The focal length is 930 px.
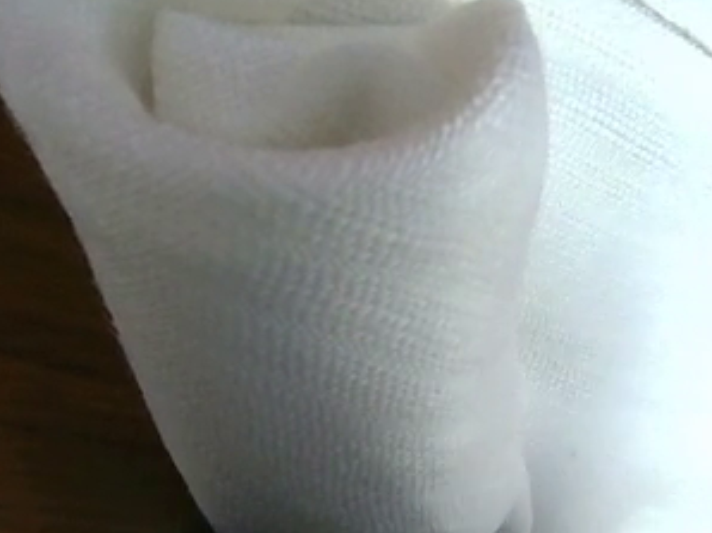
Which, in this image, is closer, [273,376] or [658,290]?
[273,376]

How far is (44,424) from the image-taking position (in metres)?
0.115

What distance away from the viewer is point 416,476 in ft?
0.369

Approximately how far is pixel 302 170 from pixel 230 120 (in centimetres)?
1.1

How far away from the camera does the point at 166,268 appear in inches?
3.52

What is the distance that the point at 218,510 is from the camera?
0.120 m

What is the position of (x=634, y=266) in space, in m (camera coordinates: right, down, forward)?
(0.042, 0.000, 0.141)

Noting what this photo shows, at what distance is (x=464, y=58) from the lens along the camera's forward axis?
92 millimetres

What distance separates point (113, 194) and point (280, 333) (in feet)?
0.071

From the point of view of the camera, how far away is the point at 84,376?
112 millimetres

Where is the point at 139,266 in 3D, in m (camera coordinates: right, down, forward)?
(-0.021, 0.000, 0.090)

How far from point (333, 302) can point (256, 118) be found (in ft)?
0.062

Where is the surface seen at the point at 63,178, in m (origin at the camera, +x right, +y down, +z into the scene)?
(-0.026, -0.008, 0.085)

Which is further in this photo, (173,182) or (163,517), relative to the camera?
(163,517)

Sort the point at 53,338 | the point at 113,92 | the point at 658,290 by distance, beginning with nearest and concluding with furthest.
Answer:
the point at 113,92 < the point at 53,338 < the point at 658,290

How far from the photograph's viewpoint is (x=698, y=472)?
0.200 meters

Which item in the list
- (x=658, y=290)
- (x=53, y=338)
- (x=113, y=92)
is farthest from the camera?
(x=658, y=290)

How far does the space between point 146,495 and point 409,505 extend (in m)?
0.041

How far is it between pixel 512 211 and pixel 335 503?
43 millimetres

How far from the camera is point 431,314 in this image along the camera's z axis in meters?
0.098

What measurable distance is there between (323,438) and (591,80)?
0.053 meters

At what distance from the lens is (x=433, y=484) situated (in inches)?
4.52

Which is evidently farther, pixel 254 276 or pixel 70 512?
pixel 70 512
